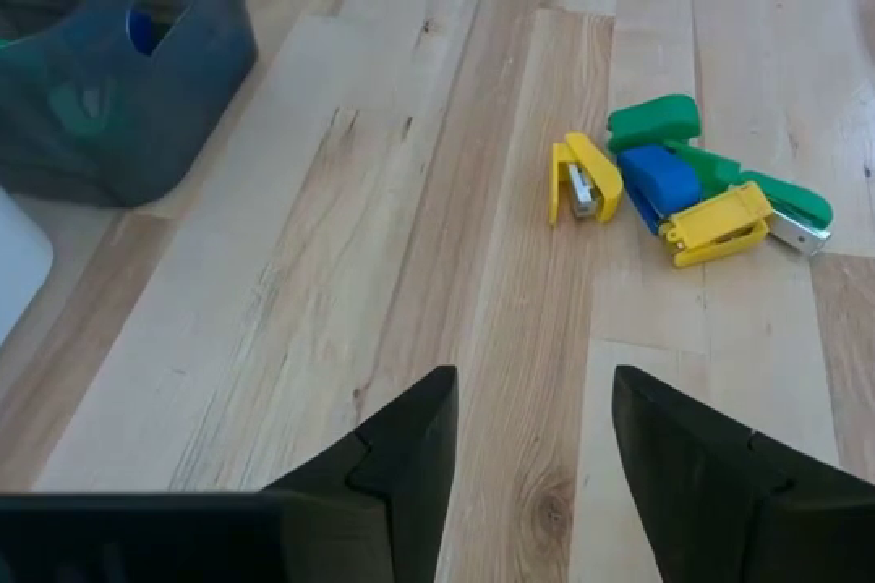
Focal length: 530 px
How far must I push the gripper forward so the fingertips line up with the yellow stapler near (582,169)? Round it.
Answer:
about 13 centimetres
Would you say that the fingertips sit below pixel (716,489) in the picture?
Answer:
no
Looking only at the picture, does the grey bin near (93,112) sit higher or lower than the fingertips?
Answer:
higher
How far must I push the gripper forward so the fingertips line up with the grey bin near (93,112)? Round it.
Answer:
about 11 centimetres
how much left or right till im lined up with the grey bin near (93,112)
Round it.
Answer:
16 centimetres to the left
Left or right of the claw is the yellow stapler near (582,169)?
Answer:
right
